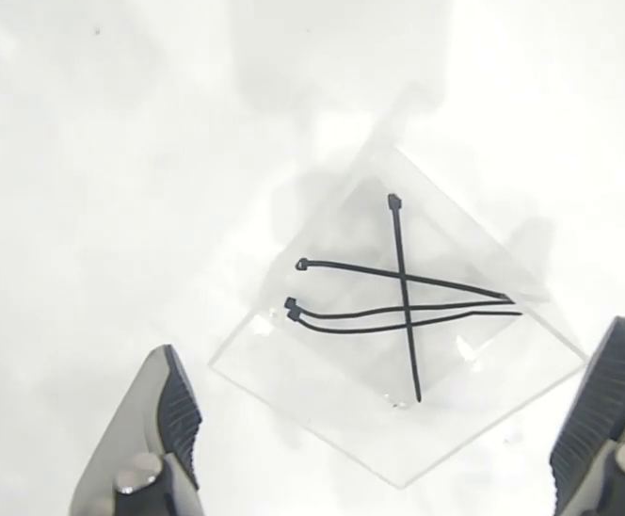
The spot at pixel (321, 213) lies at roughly 16.2 cm from the camera.
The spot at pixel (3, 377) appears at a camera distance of 24.0 cm.
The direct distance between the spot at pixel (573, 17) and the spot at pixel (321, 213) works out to 9.8 cm.
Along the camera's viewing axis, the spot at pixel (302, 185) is 16.0 cm out.
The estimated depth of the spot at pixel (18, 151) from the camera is 18.5 cm.
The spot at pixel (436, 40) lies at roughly 13.3 cm from the camera.
